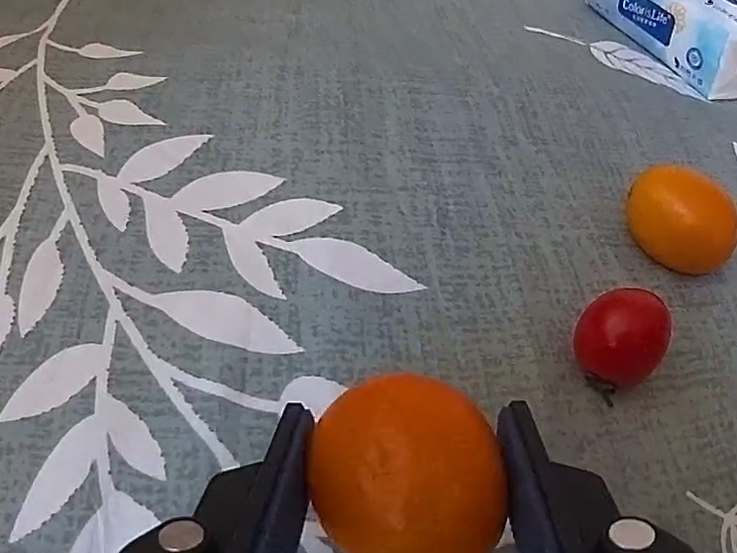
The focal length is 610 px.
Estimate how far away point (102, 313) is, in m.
0.163
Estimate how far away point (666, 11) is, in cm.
30.8
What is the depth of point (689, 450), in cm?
16.0
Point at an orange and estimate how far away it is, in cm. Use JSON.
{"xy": [408, 478], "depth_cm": 9.9}
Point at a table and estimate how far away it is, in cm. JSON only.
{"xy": [116, 56], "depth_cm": 24.9}
